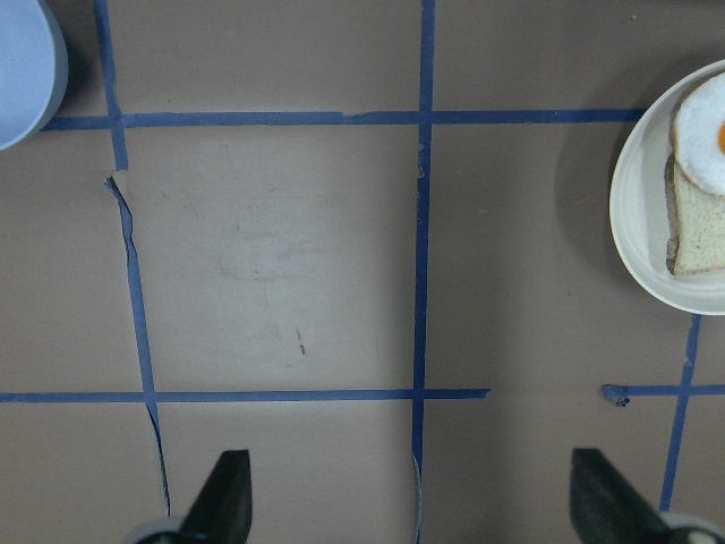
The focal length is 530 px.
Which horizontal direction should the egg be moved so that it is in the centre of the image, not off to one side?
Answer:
left
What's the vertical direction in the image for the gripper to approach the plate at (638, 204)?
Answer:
up
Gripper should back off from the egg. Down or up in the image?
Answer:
down
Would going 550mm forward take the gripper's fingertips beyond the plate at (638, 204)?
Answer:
yep
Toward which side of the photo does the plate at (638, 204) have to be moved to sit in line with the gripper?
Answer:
left
